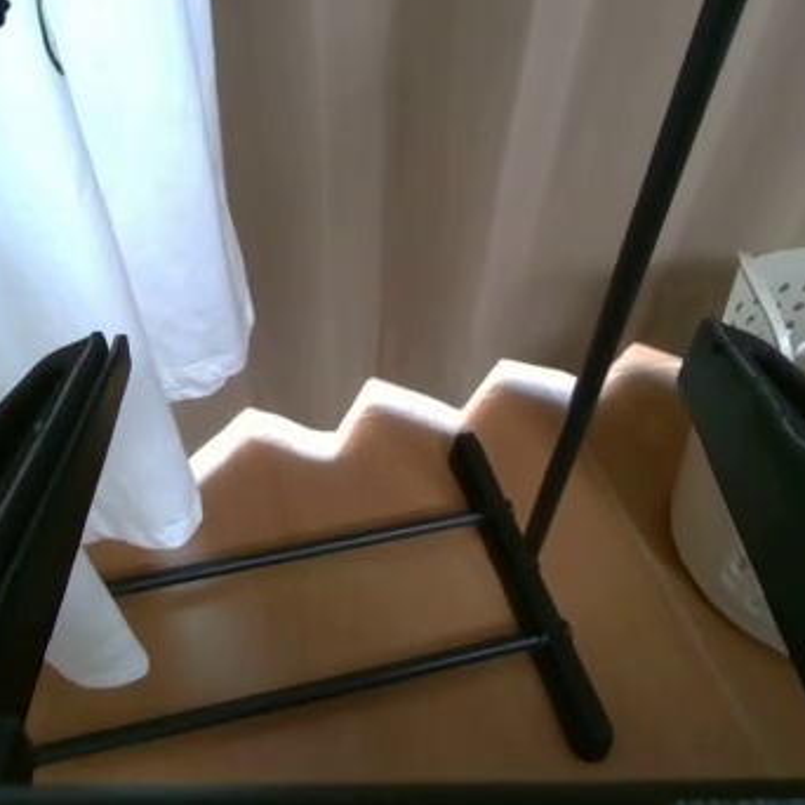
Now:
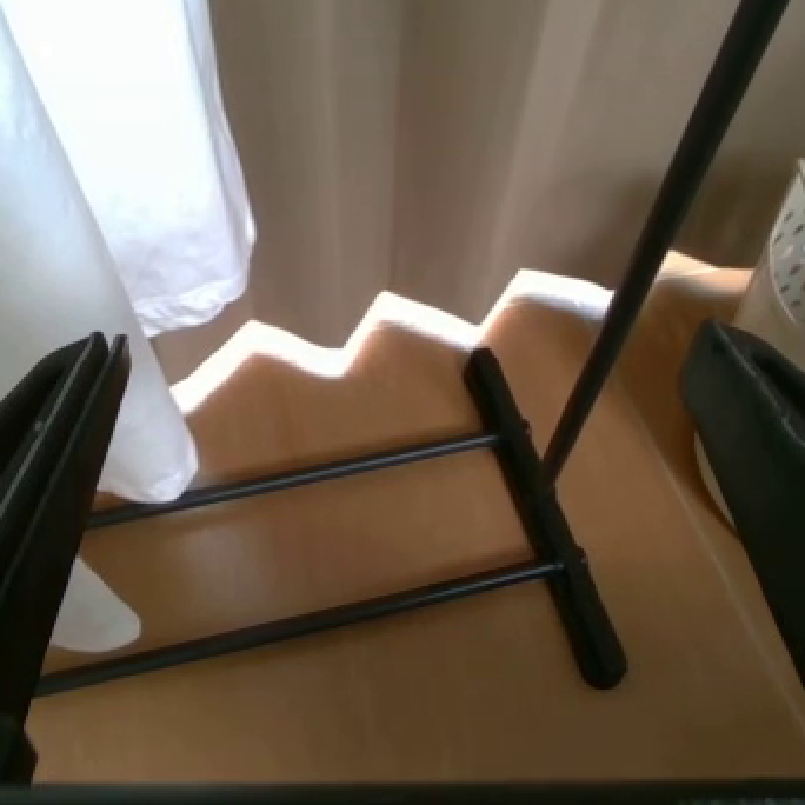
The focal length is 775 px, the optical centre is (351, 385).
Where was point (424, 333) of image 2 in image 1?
[411, 418]
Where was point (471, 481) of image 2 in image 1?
[458, 558]
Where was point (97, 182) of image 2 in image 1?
[122, 261]
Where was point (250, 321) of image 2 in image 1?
[247, 408]
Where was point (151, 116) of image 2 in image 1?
[172, 206]
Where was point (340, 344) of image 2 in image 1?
[332, 428]
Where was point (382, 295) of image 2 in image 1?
[370, 382]
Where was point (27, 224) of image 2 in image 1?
[74, 279]
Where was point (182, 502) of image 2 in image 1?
[185, 572]
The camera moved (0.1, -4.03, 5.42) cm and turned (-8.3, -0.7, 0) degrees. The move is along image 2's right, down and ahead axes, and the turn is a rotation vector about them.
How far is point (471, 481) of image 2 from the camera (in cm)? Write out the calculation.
Match in image 1: (458, 558)
Lens distortion: small
Corrected for the turn = (458, 558) rotated by (8.3, 0.7, 0) degrees = (465, 443)
Shift in y = 443 - 481 = -38 px
Pixels from centre = 443 - 385 = 58 px
Depth = (focal length * move down - pixels from centre * move ahead) / shift = (775 * (-4.03) - 58 * 5.42) / (-38) = (-3123.25 - 314.36) / (-38) = -3437.61 / (-38) = 90.5 cm
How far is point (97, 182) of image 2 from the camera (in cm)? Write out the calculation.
Match in image 1: (122, 261)
Lens distortion: small
Corrected for the turn = (122, 261) rotated by (8.3, 0.7, 0) degrees = (125, 143)
Shift in y = 143 - 182 = -39 px
Pixels from centre = 143 - 385 = -242 px
Depth = (focal length * move down - pixels from centre * move ahead) / shift = (775 * (-4.03) - (-242) * 5.42) / (-39) = (-3123.25 - (-1311.64)) / (-39) = -1811.61 / (-39) = 46.5 cm
